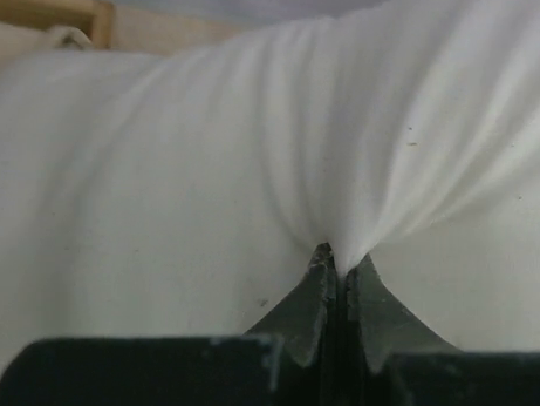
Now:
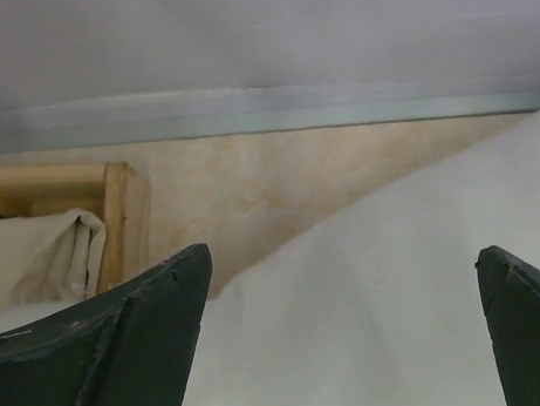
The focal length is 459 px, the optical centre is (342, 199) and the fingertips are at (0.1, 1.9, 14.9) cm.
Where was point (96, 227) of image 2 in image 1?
[85, 44]
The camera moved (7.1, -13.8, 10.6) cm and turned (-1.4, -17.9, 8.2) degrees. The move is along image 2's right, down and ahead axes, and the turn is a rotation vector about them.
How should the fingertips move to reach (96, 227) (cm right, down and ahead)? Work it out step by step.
Same point in image 1: (85, 44)
Lens distortion: small
Without the rotation = (85, 44) rotated by (1.4, 17.9, -8.2) degrees = (231, 75)
Shift in y = 75 − 227 = -152 px
Pixels from centre = 75 − 199 = -124 px
Depth = (focal length × move down − pixels from centre × move ahead) ÷ shift = (459 × (-13.8) − (-124) × 10.6) ÷ (-152) = (-6334.2 − (-1314.4)) ÷ (-152) = -5019.8 ÷ (-152) = 33.0 cm
Right of the camera = (x − centre x) × depth ÷ focal length = (96 − 342) × 33.0 ÷ 459 = -17.7 cm
Down from the camera = (y − centre y) × depth ÷ focal length = (227 − 199) × 33.0 ÷ 459 = 2.0 cm
Offset = (right, down, depth) − fingertips = (-17.7, 2.0, 33.0) − (0.1, 1.9, 14.9) = (-17.8, 0.1, 18.1) cm
If I closed now, would that point be between the fingertips? no
